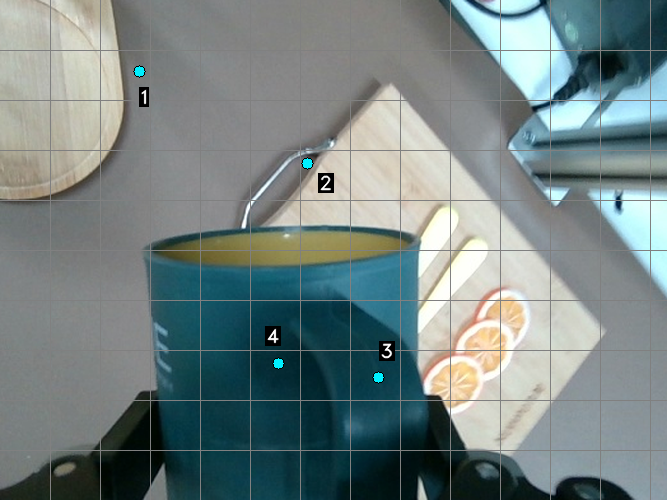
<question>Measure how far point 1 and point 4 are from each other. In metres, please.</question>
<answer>0.298 m</answer>
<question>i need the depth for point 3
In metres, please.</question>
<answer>0.096 m</answer>
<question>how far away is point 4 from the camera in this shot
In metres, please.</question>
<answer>0.103 m</answer>
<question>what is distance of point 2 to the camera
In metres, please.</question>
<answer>0.381 m</answer>
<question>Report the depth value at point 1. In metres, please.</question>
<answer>0.332 m</answer>
